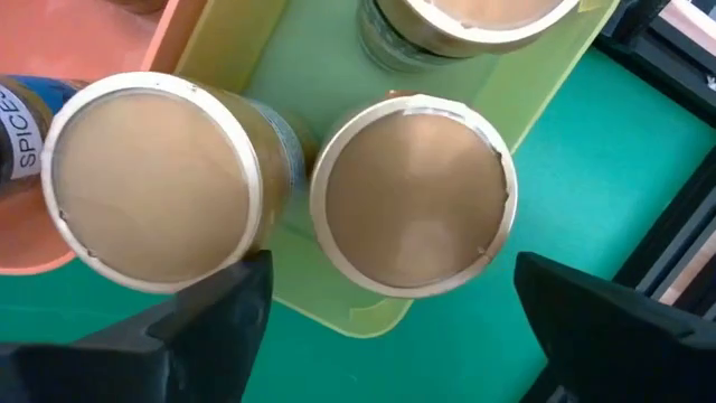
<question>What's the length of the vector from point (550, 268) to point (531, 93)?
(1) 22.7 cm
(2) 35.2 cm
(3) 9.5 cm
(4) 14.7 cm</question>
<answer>(3)</answer>
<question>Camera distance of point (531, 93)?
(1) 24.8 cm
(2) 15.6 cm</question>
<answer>(2)</answer>
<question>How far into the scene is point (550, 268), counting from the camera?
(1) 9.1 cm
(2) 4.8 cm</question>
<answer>(1)</answer>
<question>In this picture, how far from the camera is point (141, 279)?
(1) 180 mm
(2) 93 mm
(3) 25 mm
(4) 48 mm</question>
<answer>(2)</answer>
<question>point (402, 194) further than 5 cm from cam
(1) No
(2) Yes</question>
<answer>(2)</answer>
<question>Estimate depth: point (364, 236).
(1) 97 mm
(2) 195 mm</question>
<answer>(1)</answer>
